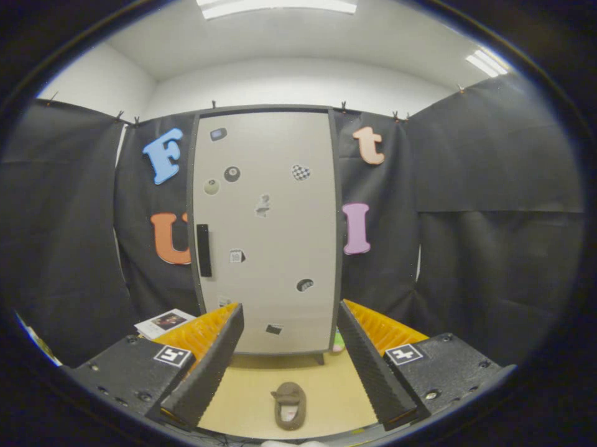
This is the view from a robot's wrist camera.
I'd like the distance from the camera to the surface at 166,302.

The range from the camera to the surface at 166,302 is 34.5 inches.

how far is the dark vertical handle near 203,250 from the surface at 381,313 in real life

The segment joining the surface at 381,313 and the dark vertical handle near 203,250 has a length of 48.7 inches.

Estimate the camera's range to the dark vertical handle near 203,250.

The z-distance from the camera to the dark vertical handle near 203,250 is 18.7 inches.

How far back is the surface at 143,203 relative to the tall pale shoe cabinet near 266,230, as seen by the camera?

How much farther the surface at 143,203 is than the tall pale shoe cabinet near 266,230 from the camera: 16.0 inches.

For this image, is the surface at 174,110 less than 16 inches away from the camera? Write 1 for yes and 0 for no.

0

